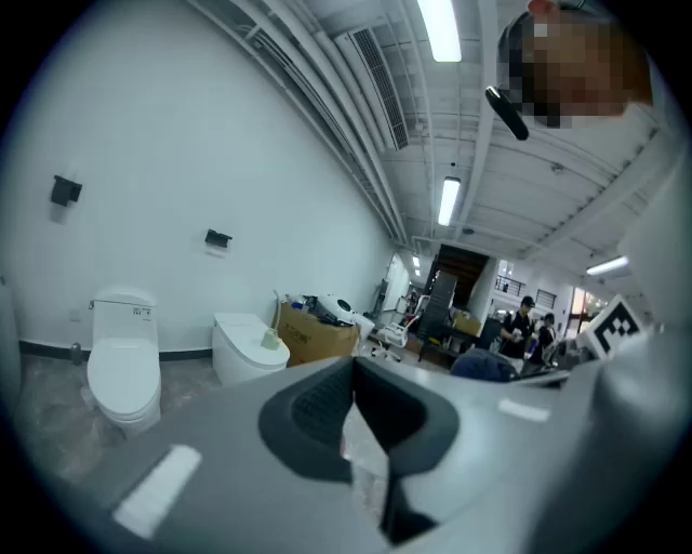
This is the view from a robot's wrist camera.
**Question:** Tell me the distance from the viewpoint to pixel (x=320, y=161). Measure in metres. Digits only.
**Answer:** 1.71

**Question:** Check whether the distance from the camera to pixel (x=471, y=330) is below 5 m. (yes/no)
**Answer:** yes

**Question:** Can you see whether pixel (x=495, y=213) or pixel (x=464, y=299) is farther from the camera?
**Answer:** pixel (x=464, y=299)

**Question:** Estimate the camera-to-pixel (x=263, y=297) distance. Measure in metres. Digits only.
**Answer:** 1.59

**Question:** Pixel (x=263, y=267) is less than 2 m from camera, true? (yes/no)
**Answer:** yes

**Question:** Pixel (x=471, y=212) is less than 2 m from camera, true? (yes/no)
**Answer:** no

